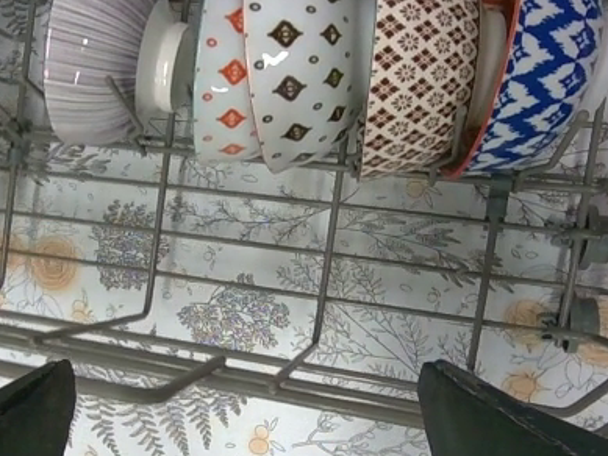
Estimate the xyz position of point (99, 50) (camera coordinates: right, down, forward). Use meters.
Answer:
(-0.099, -0.086, 0.296)

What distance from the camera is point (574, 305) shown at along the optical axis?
0.368 meters

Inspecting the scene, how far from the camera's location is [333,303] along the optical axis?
394 mm

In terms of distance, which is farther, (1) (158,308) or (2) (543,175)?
(1) (158,308)

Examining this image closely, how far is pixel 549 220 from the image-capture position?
37.7cm

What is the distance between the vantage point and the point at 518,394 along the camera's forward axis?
373mm

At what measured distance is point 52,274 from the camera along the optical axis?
0.426 m

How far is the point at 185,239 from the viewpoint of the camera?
41.2cm

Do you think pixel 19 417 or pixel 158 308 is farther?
pixel 158 308

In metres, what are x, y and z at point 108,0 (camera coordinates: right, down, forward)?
(-0.094, -0.109, 0.296)

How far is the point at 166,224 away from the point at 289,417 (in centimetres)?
15.4

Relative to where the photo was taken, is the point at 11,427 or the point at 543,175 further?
the point at 543,175

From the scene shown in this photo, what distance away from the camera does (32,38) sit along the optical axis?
17.29 inches

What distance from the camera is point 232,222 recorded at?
40.7 centimetres

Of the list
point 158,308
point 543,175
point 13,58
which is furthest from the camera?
point 13,58

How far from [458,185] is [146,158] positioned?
0.207 meters

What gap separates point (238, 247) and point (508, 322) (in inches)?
6.89

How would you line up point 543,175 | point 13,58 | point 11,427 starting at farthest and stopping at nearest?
point 13,58, point 543,175, point 11,427

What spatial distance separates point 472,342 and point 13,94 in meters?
0.364

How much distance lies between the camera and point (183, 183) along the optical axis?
41.5 cm

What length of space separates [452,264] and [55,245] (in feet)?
0.895

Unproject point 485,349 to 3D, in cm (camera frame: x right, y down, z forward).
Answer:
(11.0, 7.4, 37.8)

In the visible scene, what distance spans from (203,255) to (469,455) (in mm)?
311
